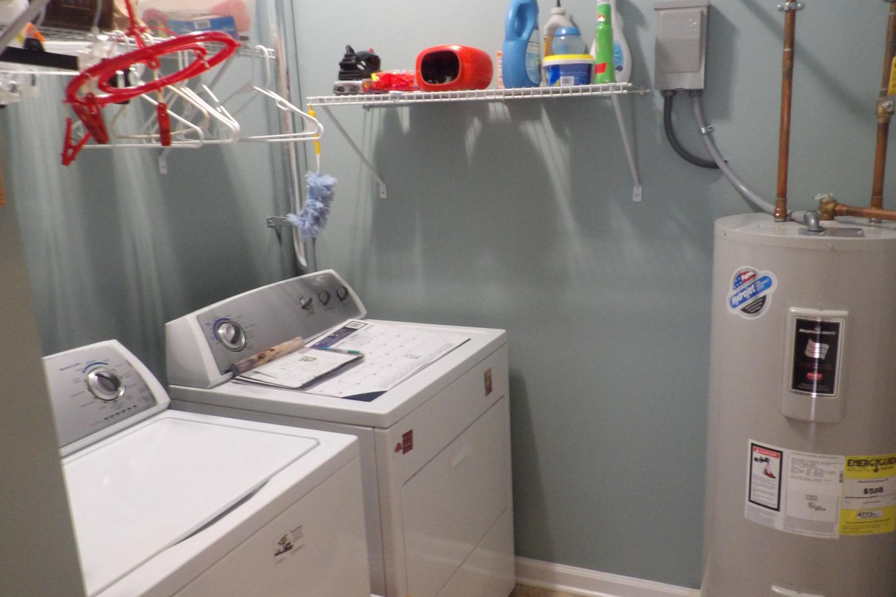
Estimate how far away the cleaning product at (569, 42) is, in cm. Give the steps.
Endpoints: (550, 46), (586, 46)
Physical size ≈ 9.2 cm
Size in pixels = 586 − 550 = 36 px
Focal length ≈ 740 px
Distance from the camera = focal length × physical size ÷ size in pixels = 740 × 9.2 ÷ 36 = 189.1 cm
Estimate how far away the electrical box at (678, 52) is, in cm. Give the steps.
Endpoints: (681, 1), (681, 91)
Physical size ≈ 23.9 cm
Size in pixels = 91 − 1 = 90 px
Distance from the camera = focal length × physical size ÷ size in pixels = 740 × 23.9 ÷ 90 = 196.5 cm
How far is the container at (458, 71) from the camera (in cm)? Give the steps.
Endpoints: (415, 69), (493, 66)
Physical size ≈ 21.5 cm
Size in pixels = √((493 − 415)² + (69 − 66)²) = 78 px
Distance from the camera = focal length × physical size ÷ size in pixels = 740 × 21.5 ÷ 78 = 204.0 cm
